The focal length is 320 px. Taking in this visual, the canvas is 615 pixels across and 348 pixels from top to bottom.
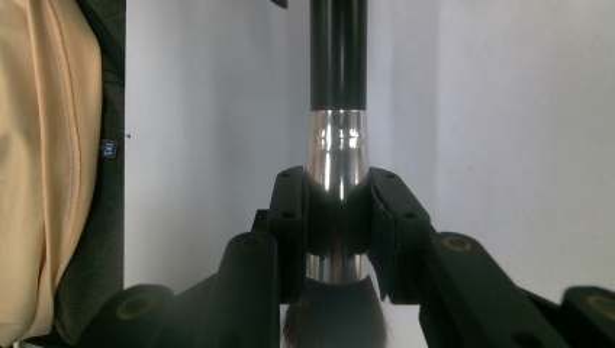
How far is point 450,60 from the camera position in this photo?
0.143 meters

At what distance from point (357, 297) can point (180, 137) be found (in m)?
0.120

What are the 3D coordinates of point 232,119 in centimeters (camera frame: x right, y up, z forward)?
(-3.6, 2.6, 15.5)

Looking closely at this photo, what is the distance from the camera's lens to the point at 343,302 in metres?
0.078

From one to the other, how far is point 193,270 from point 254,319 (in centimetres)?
12.9

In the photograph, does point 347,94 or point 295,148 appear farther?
point 295,148

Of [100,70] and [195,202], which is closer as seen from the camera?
[195,202]

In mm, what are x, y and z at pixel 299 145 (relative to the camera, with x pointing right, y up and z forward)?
(-4, 13, 152)

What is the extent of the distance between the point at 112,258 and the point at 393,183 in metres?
0.237

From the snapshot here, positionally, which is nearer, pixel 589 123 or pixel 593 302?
pixel 593 302

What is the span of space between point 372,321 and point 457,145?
0.327 feet

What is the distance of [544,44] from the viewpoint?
0.138m

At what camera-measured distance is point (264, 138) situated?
15.4 centimetres

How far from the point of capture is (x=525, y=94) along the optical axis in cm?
14.0

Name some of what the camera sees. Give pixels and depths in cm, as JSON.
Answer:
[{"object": "silver ferrule", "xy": [337, 145], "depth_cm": 7.5}, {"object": "peach-coloured garment", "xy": [44, 158], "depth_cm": 19.4}]

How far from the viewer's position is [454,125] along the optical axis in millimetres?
144

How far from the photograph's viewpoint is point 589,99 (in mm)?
138

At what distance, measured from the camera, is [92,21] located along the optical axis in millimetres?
226
